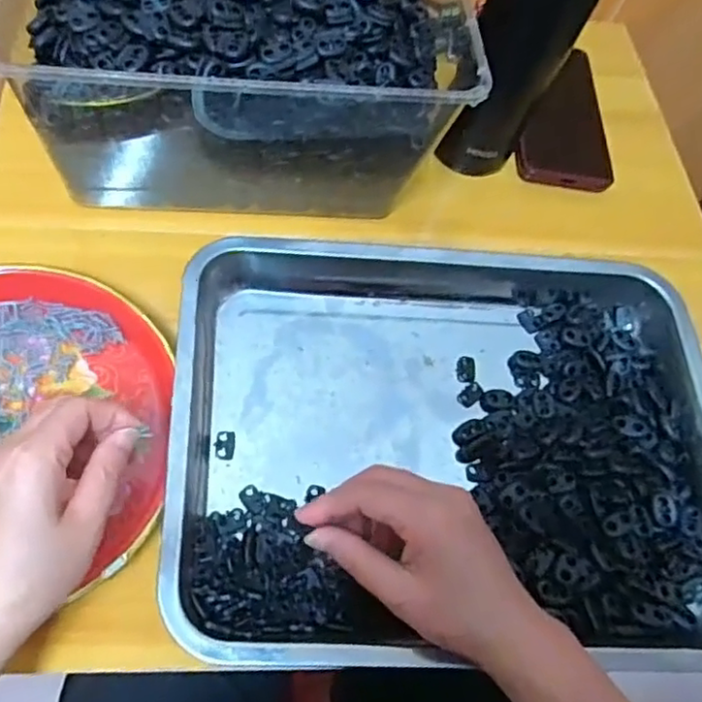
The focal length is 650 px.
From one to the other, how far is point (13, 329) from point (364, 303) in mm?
251

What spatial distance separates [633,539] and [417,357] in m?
0.179

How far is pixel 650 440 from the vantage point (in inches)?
18.23

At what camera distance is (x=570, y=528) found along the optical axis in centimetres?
42.8

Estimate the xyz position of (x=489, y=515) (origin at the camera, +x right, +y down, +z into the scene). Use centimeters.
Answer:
(8.6, 10.5, 43.2)

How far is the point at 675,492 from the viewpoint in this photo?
0.459 metres

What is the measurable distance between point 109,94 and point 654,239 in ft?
1.811

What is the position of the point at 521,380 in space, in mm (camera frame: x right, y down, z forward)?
(121, 21, 492)

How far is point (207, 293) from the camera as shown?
1.455 ft

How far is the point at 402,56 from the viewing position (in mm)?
458

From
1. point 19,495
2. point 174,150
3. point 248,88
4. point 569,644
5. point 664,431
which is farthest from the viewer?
point 664,431

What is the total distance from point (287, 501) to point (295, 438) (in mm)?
44

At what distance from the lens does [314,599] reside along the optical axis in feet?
1.251

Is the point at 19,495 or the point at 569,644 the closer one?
the point at 19,495

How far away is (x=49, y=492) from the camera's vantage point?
0.278 meters

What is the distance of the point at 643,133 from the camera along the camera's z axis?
0.706 meters

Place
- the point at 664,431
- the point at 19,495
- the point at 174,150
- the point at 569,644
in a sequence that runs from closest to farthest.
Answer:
1. the point at 19,495
2. the point at 569,644
3. the point at 174,150
4. the point at 664,431

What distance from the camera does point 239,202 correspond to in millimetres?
491

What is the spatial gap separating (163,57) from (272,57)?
0.226 ft

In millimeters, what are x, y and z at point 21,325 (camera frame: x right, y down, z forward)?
(-227, -18, 422)

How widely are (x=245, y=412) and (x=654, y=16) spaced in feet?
2.583

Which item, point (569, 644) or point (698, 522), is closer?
point (569, 644)
